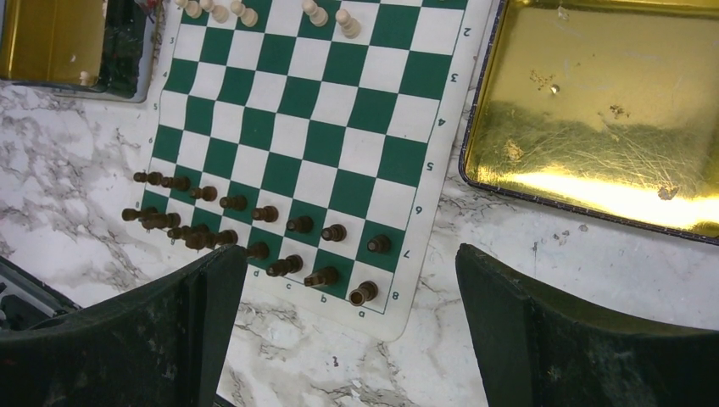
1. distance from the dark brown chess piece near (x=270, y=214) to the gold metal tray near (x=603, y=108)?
about 28.2 centimetres
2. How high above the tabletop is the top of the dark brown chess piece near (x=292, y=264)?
about 3.1 centimetres
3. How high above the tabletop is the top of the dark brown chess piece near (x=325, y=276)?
about 2.7 centimetres
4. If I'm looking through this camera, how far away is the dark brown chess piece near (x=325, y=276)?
about 31.6 centimetres
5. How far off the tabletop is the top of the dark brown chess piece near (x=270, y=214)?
about 1.5 centimetres
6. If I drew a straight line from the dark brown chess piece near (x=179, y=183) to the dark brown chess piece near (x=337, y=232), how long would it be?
about 18.6 centimetres
